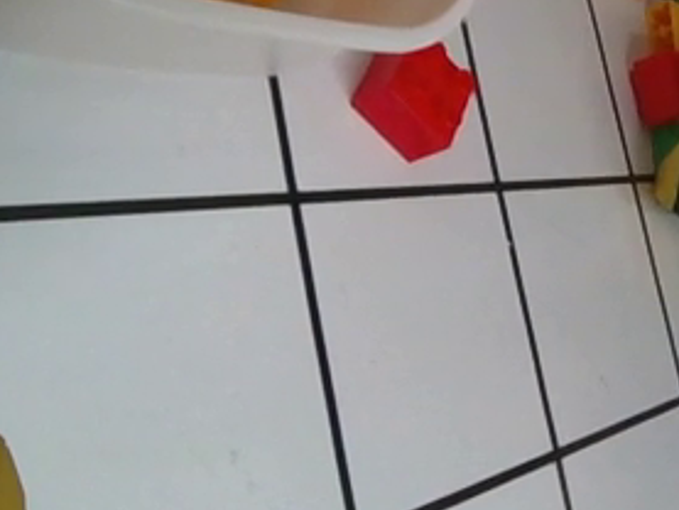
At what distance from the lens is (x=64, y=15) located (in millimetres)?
214

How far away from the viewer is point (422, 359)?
320 millimetres

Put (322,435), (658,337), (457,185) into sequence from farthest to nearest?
(658,337), (457,185), (322,435)

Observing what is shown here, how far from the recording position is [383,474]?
0.983 ft

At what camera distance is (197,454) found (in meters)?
0.261

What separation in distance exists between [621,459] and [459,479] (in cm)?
9.4

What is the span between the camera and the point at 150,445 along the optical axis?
0.253m

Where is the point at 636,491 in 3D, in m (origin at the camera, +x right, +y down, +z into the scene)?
(0.117, 0.093, 0.383)

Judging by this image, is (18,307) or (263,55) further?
(263,55)

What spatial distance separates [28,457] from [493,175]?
196 millimetres

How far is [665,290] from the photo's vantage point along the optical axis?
16.96 inches

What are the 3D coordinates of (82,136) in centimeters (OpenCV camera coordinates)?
(-6.4, -3.1, 25.6)

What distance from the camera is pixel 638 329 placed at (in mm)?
409

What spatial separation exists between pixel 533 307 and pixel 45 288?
186 mm

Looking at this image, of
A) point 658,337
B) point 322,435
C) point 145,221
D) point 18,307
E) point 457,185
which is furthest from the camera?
point 658,337

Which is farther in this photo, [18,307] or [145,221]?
[145,221]

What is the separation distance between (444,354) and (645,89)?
0.644 feet

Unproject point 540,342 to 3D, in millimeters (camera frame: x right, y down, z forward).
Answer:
(75, 32, 363)

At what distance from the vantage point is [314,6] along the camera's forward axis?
11.59 inches

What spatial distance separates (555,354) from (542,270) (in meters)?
0.032

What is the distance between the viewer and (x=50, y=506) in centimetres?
23.5

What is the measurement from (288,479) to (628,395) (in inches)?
6.89

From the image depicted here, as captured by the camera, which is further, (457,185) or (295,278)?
(457,185)
